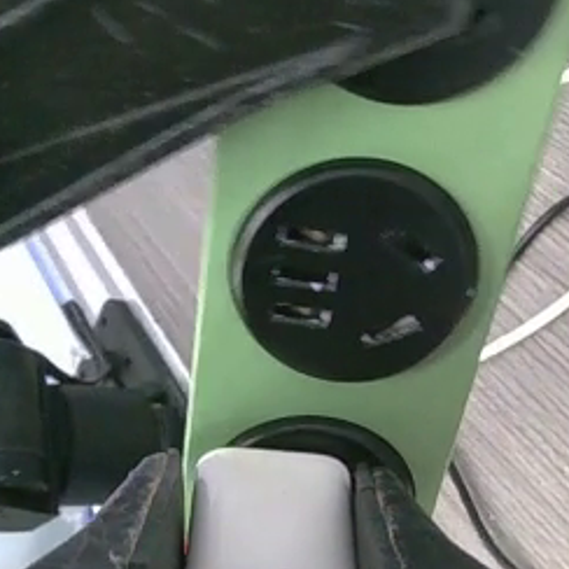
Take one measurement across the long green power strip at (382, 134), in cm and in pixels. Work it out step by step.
Actual size ≈ 3.7 cm
Edge pixels: (280, 103), (532, 180)
Apparent size = √((532 − 280)² + (180 − 103)²) = 264 px
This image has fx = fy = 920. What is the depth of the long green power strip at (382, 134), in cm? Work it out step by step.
Depth = focal length × actual size / apparent size = 920 × 3.7 / 264 = 12.9 cm
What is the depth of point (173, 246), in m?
0.506
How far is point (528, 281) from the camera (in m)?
0.318
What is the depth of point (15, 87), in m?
0.114
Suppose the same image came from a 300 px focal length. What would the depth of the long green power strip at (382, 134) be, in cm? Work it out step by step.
Depth = focal length × actual size / apparent size = 300 × 3.7 / 264 = 4.2 cm
